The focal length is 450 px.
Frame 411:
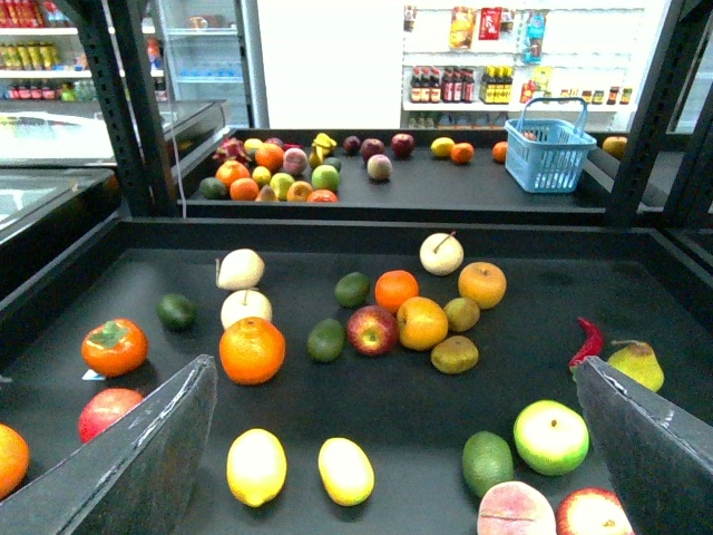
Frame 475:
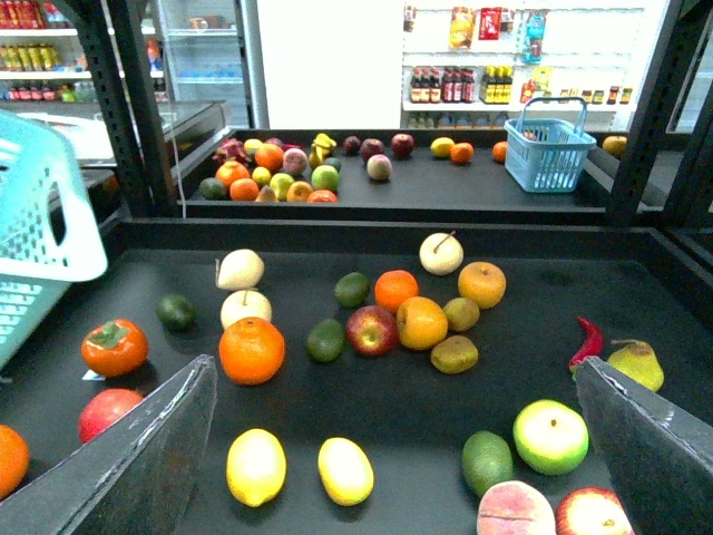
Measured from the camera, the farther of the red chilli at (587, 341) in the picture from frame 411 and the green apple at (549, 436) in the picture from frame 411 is the red chilli.
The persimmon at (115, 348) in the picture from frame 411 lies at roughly 0.64 metres from the camera.
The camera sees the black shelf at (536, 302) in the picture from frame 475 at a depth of 0.83 metres.
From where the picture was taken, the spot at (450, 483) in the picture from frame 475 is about 0.52 metres away.
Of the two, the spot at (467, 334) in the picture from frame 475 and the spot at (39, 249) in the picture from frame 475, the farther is the spot at (467, 334) in the picture from frame 475.
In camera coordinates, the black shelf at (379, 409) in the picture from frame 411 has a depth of 0.62 metres.
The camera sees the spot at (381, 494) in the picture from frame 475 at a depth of 0.51 metres.
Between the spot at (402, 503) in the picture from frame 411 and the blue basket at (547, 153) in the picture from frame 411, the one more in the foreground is the spot at (402, 503) in the picture from frame 411.
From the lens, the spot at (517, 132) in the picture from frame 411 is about 1.40 metres away.
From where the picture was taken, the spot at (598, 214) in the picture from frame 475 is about 1.04 metres away.
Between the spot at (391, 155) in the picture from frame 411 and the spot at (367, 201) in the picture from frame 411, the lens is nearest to the spot at (367, 201) in the picture from frame 411.
